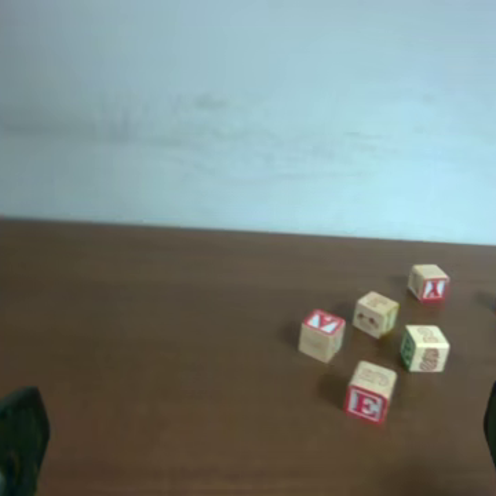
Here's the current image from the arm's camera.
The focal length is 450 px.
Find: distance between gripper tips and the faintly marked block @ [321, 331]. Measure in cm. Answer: 29.6
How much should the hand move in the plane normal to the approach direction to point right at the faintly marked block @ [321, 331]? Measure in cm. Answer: right by 4.5, down by 16.1
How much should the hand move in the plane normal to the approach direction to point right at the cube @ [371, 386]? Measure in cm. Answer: right by 7.5, down by 16.4
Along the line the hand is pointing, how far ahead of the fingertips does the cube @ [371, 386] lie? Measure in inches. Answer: 7.1
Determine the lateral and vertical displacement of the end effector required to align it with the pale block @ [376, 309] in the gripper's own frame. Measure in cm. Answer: right by 10.1, down by 16.5
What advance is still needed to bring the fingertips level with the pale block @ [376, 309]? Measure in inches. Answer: 11.2
